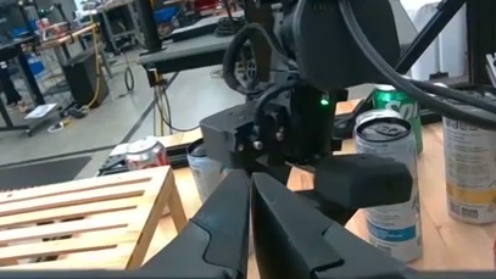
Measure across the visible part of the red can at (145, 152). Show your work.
True span: about 6.0 cm
Endpoints: (126, 157), (164, 149)
Span in the image = sqrt((164 - 126)^2 + (157 - 149)^2) = 39 px
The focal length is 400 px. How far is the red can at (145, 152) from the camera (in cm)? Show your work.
Distance from the camera = focal length * true span / span in the image = 400 * 6.0 / 39 = 61.5 cm
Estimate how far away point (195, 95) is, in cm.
401.2
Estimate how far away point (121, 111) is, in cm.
414.6
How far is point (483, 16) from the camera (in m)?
0.624
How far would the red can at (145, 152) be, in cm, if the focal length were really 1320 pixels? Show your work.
Distance from the camera = focal length * true span / span in the image = 1320 * 6.0 / 39 = 203.1 cm
